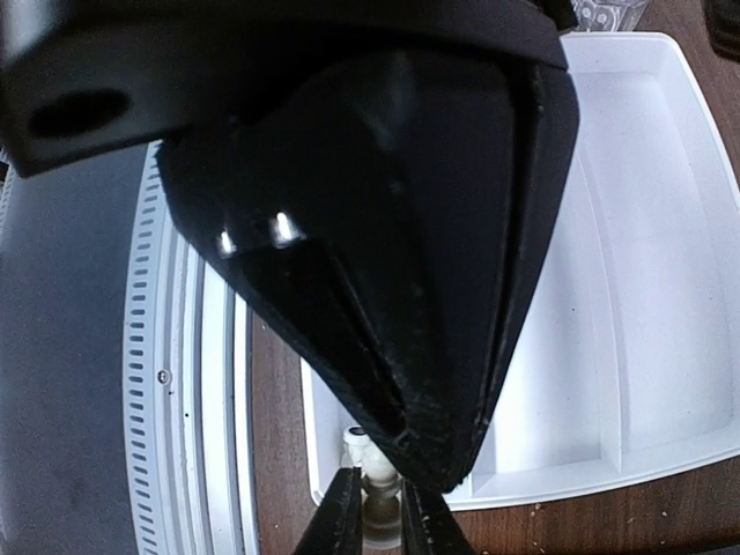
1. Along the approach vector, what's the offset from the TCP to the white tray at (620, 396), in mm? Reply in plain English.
For the fingertips to be even with the white tray at (620, 396), the arm must advance 85 mm.
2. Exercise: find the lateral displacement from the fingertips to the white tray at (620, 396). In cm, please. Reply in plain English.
The side offset from the fingertips to the white tray at (620, 396) works out to 14.1 cm right.
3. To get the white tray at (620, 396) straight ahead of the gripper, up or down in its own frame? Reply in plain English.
To aim directly at the white tray at (620, 396), the end effector must shift, in its own frame, down.
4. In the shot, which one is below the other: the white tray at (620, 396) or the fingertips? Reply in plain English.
In the shot, the fingertips are below the white tray at (620, 396).
